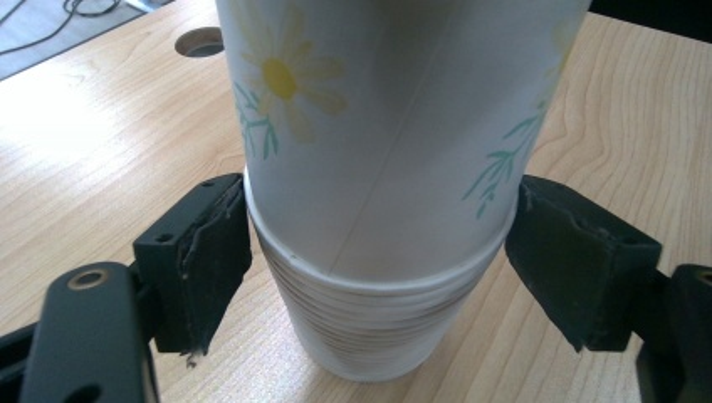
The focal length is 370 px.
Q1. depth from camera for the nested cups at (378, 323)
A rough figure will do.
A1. 8 cm

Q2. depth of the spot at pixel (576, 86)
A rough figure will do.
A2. 28 cm

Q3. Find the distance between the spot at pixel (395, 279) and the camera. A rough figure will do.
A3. 7 cm

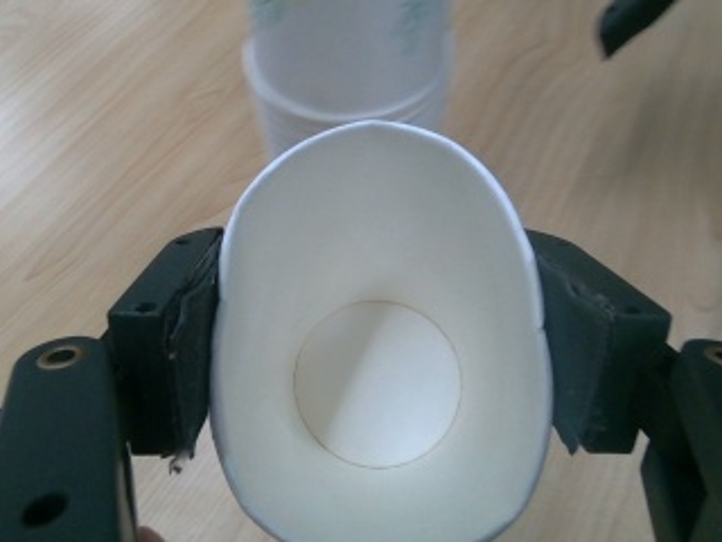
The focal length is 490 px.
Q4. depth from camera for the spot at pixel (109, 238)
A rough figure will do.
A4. 25 cm

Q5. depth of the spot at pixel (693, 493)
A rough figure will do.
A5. 7 cm

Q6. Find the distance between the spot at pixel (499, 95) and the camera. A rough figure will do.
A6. 30 cm

